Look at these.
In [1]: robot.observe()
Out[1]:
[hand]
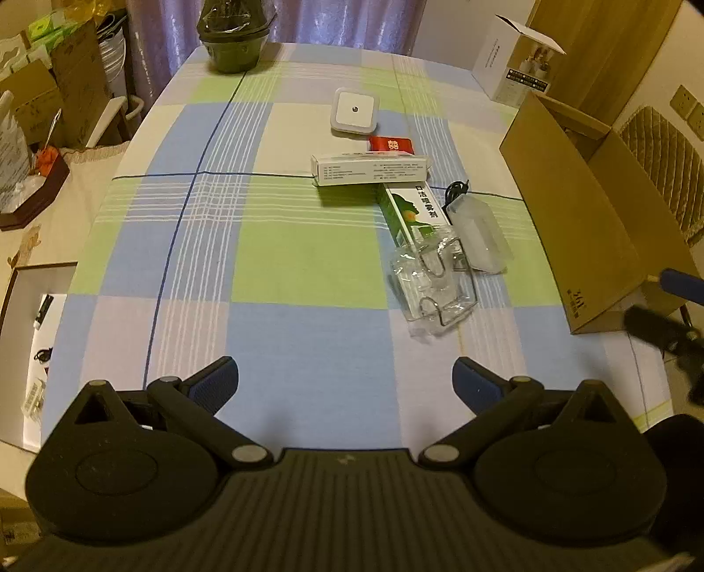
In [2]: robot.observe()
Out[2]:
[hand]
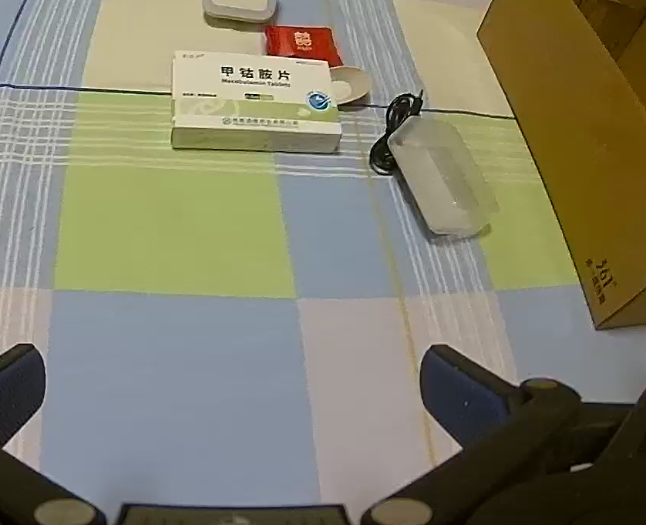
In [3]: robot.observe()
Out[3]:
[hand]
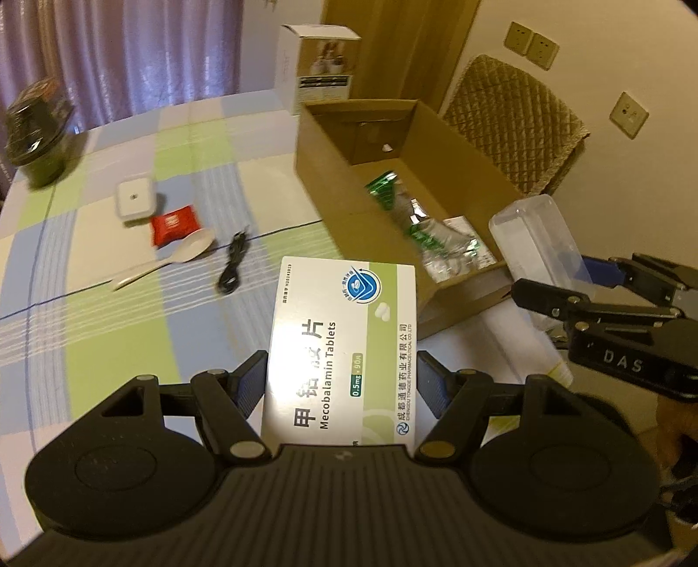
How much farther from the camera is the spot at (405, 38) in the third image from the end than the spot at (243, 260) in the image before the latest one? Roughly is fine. 0.88 m
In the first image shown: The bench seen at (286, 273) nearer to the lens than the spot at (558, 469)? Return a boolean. False
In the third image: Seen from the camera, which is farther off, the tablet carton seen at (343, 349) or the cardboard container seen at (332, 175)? The cardboard container
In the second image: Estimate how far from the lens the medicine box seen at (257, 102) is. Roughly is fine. ~0.39 m
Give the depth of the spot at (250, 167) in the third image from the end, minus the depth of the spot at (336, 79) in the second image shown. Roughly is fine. -0.08 m
